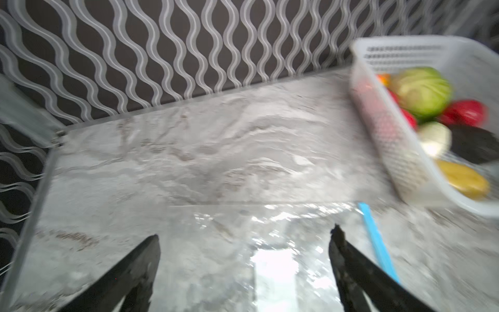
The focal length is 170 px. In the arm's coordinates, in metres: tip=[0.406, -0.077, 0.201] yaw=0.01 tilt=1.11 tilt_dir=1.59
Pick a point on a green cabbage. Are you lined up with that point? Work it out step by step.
Green cabbage: pixel (421, 89)
Spot straight below the gripper: (247, 270)
Gap right in the picture ~ 0.335 m
Gap up in the picture ~ 0.256 m
Picture right, in the arm's axes = (cos(yaw), sin(yaw)) = (cos(0.01), sin(0.01)) = (1.000, 0.010)
Picture up, in the arm's axes = (-sin(yaw), cos(yaw)) = (-0.010, 1.000)
Move = gap right * picture right + gap up * picture up = 0.335 * (1.000, 0.010) + 0.256 * (-0.010, 1.000) = (0.332, 0.259) m
Goal = tip + move = (0.406, -0.077) + (0.332, 0.259) = (0.738, 0.182) m
Distance to move = sqrt(0.332**2 + 0.259**2) = 0.421 m
Lined up (within 0.02 m)? 0.421 >= 0.02, so no
